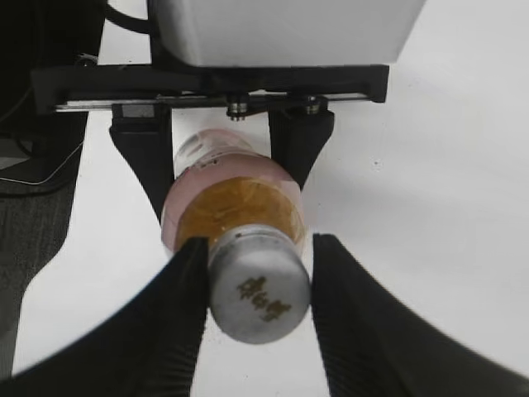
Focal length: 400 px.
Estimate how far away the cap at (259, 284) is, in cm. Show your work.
Physical size: about 3.3 cm
Endpoints: (258, 224), (261, 343)
Apparent size = sqrt((261 - 258)^2 + (343 - 224)^2) = 119 px
Depth = focal length * physical size / apparent size = 400 * 3.3 / 119 = 11.1 cm
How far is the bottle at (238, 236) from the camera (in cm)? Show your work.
Physical size: about 5.4 cm
Endpoints: (164, 243), (304, 230)
Apparent size = sqrt((304 - 164)^2 + (243 - 230)^2) = 141 px
Depth = focal length * physical size / apparent size = 400 * 5.4 / 141 = 15.3 cm
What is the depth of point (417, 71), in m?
0.321
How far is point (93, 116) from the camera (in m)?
0.311
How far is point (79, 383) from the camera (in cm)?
5.8
